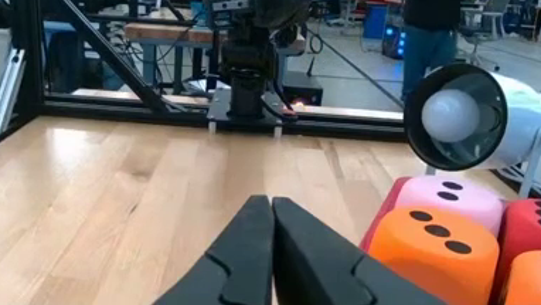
Query: Which is farther out, the pink die located at (x=446, y=197) or the point at (x=274, y=3)?
Result: The point at (x=274, y=3)
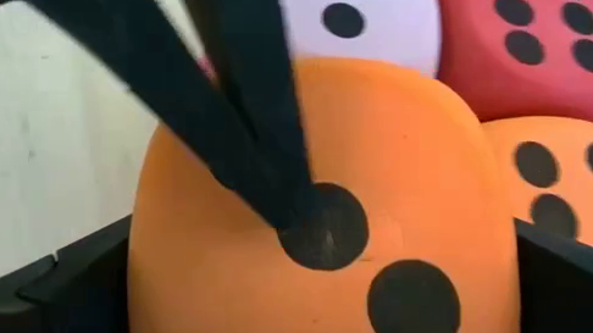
Query: Which is farther out, the dark pip located at (x=338, y=239) or the pink die located at (x=350, y=3)?
Result: The pink die
